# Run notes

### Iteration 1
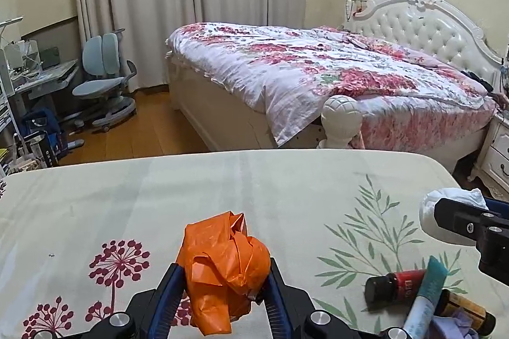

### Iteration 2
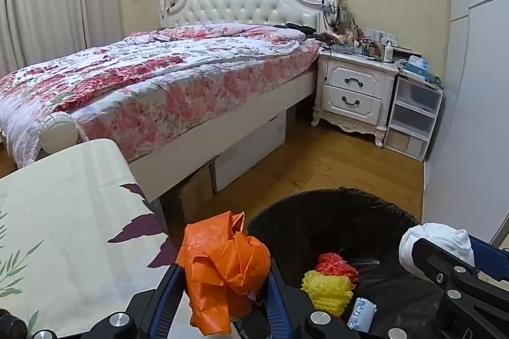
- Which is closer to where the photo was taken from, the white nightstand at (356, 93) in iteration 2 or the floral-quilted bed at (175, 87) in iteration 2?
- Closer: the floral-quilted bed
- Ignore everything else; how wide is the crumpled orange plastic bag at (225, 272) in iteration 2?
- That'd be about 3.4 centimeters.
